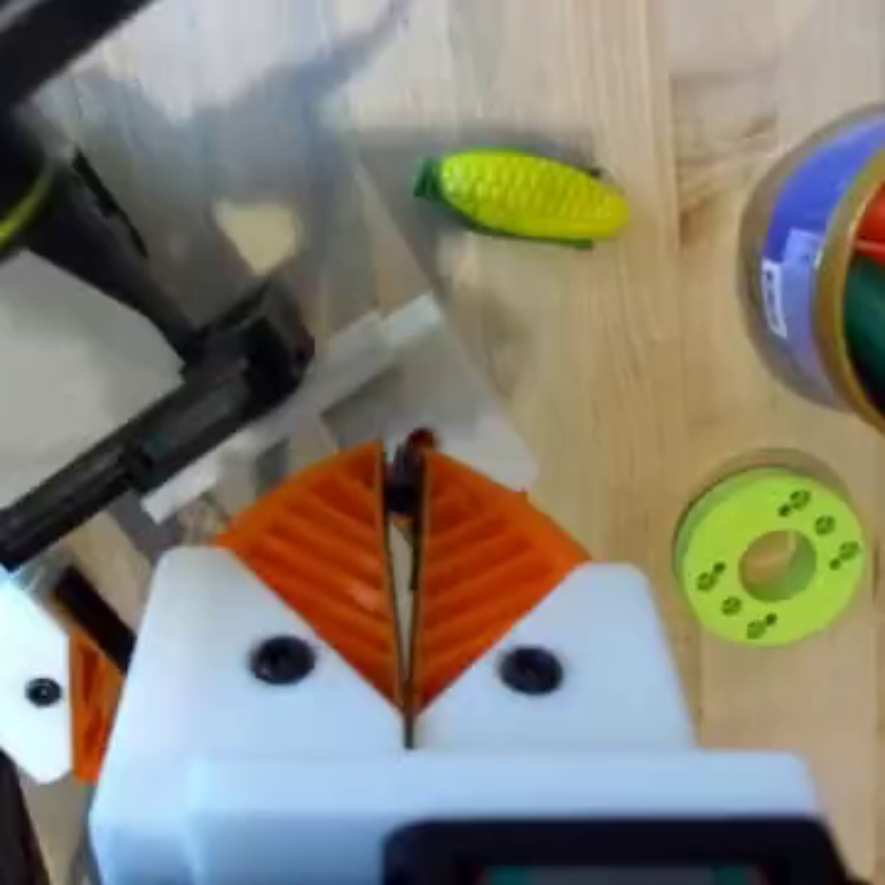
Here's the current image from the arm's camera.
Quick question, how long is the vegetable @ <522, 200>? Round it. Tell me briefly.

4 inches, roughly.

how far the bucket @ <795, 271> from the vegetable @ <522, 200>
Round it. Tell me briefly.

Roughly 4 inches in a straight line.

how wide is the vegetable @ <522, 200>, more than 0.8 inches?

yes

